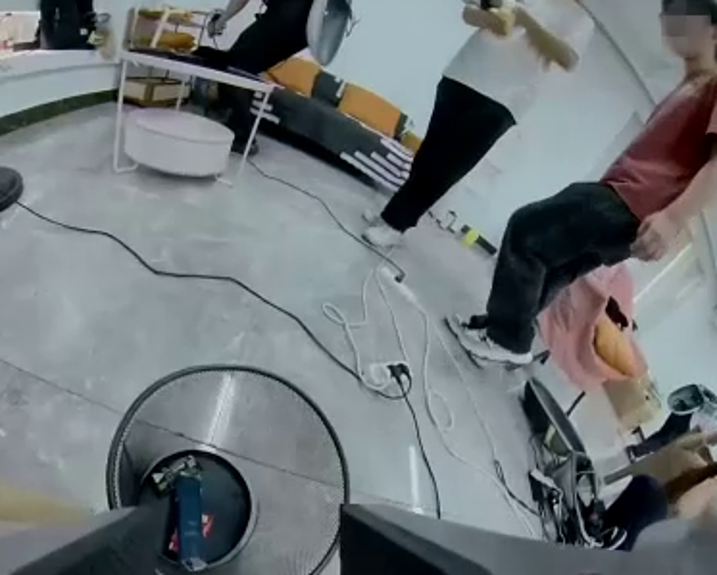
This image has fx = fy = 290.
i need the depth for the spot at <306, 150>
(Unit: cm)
Approximately 235.1 centimeters
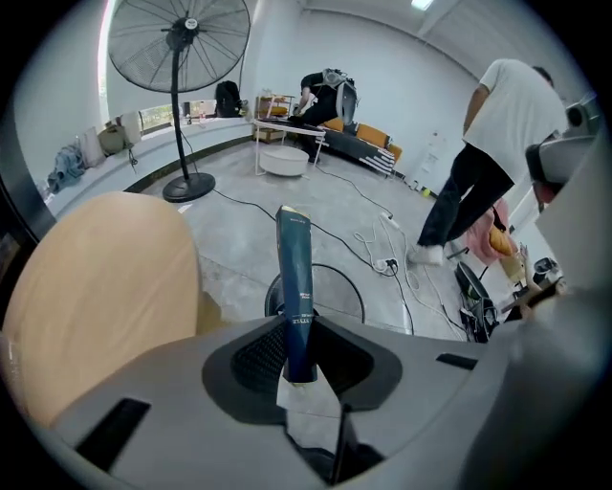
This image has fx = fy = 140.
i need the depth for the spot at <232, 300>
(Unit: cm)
Approximately 50.0 centimeters
